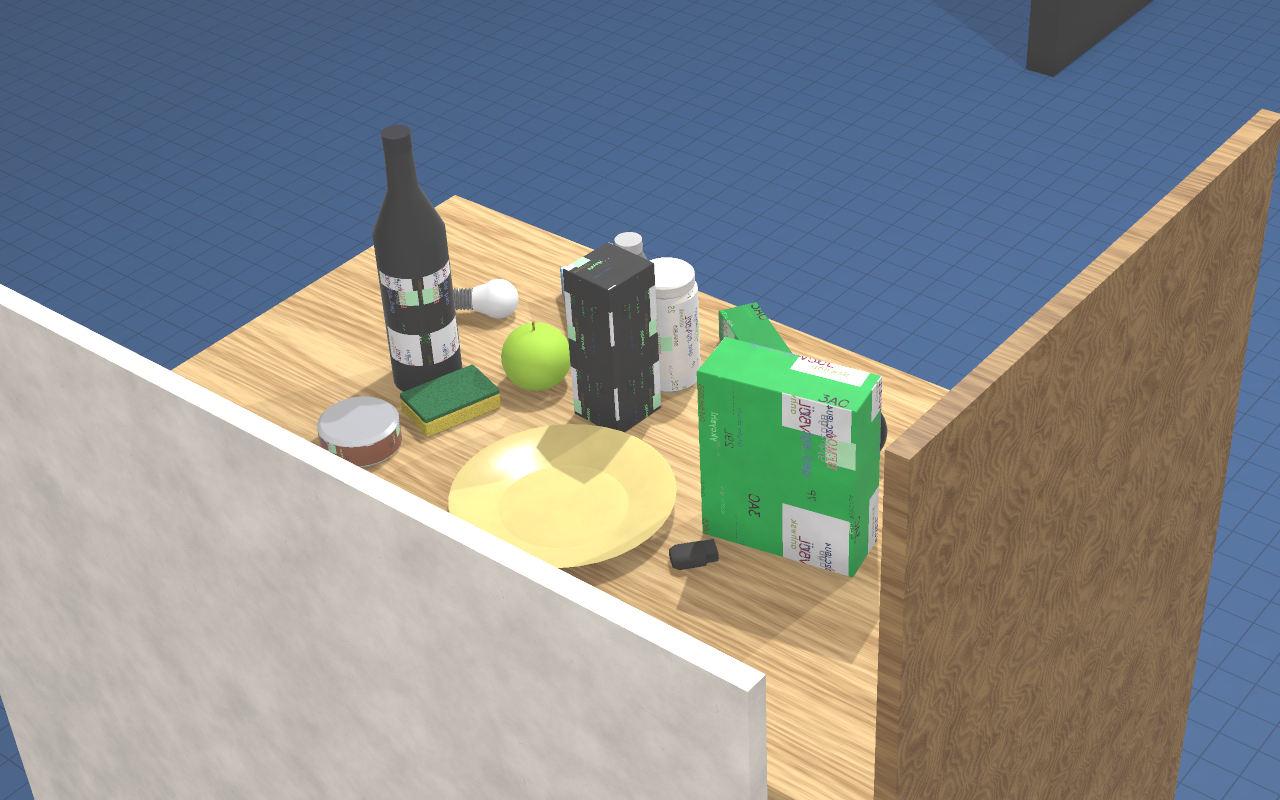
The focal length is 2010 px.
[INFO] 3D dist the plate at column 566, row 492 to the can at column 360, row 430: 23cm
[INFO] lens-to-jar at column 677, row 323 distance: 209cm
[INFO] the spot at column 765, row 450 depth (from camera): 186cm
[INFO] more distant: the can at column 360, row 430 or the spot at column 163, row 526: The can at column 360, row 430
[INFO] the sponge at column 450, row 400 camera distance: 211cm
